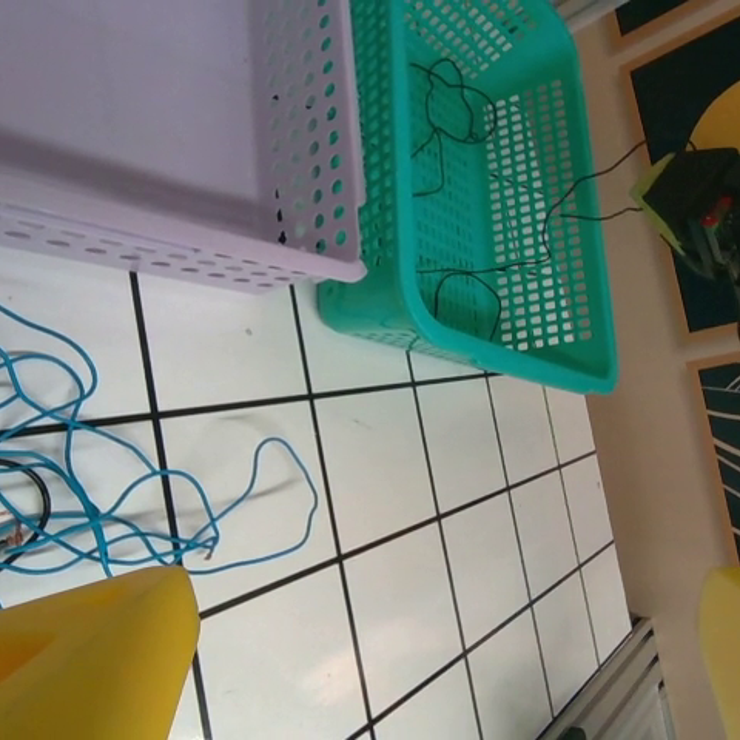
In the left-right direction, the lilac basket at pixel column 310, row 139 is displaced from the claw by 7.6 cm to the left.
The remaining forward travel before the fingers are even with the lilac basket at pixel column 310, row 139 is 29.9 cm.
